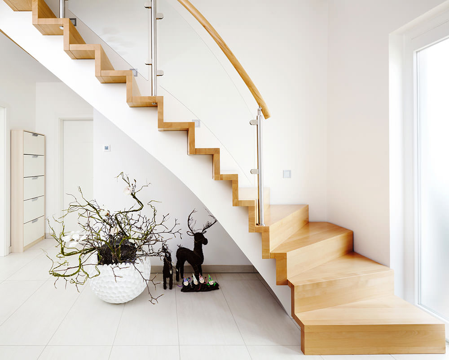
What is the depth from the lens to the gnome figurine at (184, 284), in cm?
295.5
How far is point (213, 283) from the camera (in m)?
2.992
